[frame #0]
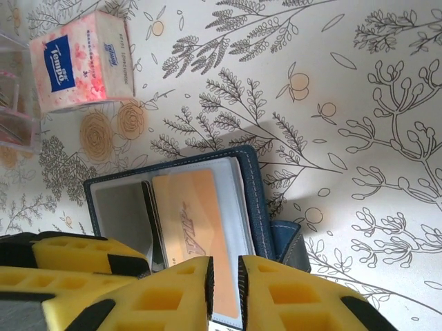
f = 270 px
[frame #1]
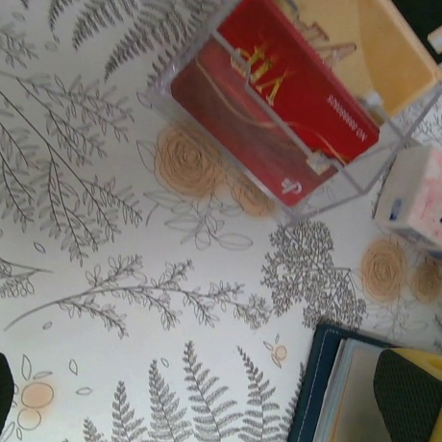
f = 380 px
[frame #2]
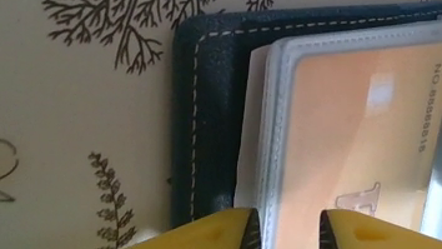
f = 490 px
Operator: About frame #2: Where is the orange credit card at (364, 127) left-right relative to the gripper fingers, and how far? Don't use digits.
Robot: Right eighteen millimetres.
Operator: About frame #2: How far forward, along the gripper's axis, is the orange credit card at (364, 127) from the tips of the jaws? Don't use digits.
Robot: Twenty-five millimetres.
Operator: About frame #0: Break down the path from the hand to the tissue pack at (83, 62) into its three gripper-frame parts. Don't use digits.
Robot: Left eighty-eight millimetres, up fifty-nine millimetres, forward one hundred eleven millimetres.
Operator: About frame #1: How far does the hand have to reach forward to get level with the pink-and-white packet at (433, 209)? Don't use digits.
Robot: One hundred thirty-two millimetres.
